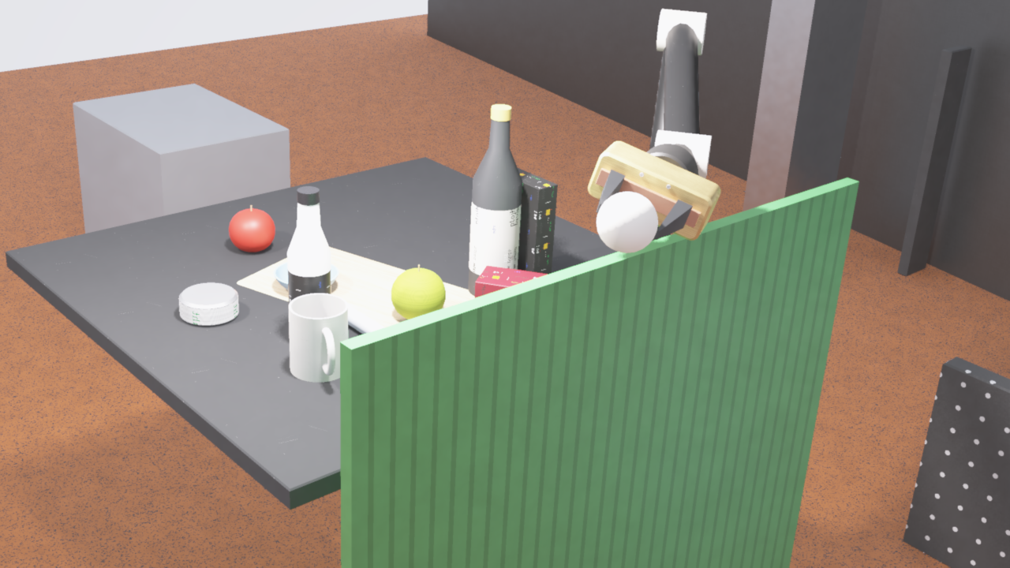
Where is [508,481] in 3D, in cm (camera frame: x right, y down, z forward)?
(0.4, 23.7, 149.0)

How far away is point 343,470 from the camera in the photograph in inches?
51.91

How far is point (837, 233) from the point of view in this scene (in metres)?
1.800

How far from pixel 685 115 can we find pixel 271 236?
75.9 centimetres

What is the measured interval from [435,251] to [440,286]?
27.4cm

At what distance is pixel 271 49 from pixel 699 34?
506.9 cm

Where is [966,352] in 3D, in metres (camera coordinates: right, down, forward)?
(1.401, 0.207, 3.777)

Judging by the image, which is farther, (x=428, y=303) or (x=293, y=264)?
(x=428, y=303)

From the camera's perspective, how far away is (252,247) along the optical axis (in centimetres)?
203.6

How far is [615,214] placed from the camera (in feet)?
4.359

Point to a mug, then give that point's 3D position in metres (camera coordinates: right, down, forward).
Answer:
[317, 336], at (-0.249, 0.070, 1.652)

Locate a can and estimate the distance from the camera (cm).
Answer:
(208, 304), 179.9 cm

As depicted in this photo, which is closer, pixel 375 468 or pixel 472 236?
pixel 375 468

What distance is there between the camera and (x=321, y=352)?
5.457 feet

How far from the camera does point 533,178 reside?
194.7 cm

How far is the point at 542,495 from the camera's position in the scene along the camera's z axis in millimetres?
1545

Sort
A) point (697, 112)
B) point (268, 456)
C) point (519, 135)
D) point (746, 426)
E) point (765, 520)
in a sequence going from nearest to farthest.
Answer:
point (268, 456)
point (697, 112)
point (746, 426)
point (765, 520)
point (519, 135)

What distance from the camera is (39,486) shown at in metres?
2.898

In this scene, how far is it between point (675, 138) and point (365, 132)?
3.946 m
